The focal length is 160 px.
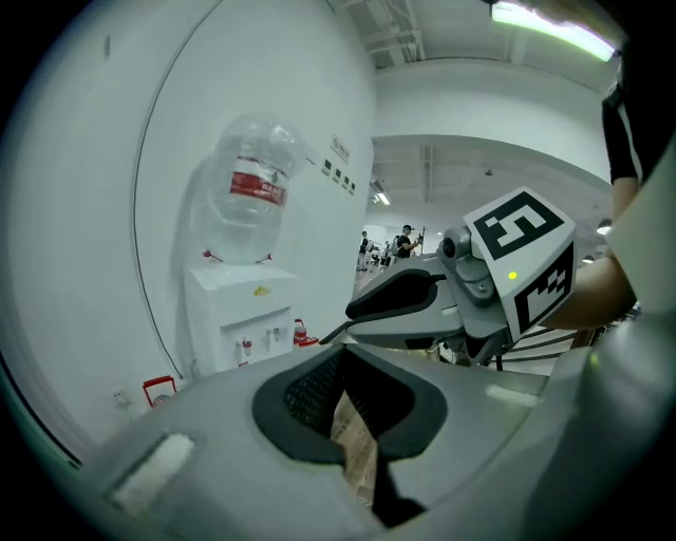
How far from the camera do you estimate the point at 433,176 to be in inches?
152.16

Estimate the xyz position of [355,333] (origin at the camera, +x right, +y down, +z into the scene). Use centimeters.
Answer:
(1.4, 5.6, 13.1)

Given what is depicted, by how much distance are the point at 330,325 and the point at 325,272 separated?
1.850ft

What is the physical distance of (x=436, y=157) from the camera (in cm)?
303.4

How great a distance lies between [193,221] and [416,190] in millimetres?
5834

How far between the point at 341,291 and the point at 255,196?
4.055ft

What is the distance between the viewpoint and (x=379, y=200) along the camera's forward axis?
15.575ft

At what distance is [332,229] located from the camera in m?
1.140

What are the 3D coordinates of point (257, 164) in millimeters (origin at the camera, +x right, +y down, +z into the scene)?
(-207, -262, 335)

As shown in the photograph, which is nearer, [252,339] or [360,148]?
[252,339]

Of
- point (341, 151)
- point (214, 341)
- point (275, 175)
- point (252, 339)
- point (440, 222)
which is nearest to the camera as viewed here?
point (214, 341)

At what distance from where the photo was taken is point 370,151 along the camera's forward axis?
1.428 meters

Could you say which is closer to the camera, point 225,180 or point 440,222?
point 225,180

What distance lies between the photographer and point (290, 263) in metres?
0.850

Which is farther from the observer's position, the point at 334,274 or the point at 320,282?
the point at 334,274

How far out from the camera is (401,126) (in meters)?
1.221

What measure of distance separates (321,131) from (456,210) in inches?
211.81

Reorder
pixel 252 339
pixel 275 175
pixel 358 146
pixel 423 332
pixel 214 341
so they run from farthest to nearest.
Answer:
1. pixel 358 146
2. pixel 252 339
3. pixel 275 175
4. pixel 214 341
5. pixel 423 332

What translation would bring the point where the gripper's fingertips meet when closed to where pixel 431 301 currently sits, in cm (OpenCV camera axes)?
(6.5, -2.7, 0.5)

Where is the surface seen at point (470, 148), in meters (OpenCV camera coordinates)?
(1.239, -1.135, 1.041)

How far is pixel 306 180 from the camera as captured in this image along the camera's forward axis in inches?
31.94

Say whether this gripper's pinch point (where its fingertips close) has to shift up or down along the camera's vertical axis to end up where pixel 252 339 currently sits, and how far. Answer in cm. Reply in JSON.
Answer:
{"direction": "down", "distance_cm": 16.5}

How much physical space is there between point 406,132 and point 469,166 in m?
3.204

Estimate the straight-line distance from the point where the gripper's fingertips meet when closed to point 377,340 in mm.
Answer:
26

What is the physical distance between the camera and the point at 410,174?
13.204 feet

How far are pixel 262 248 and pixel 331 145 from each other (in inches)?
35.33

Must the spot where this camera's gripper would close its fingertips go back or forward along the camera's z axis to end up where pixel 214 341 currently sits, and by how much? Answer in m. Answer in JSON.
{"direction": "forward", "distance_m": 0.187}
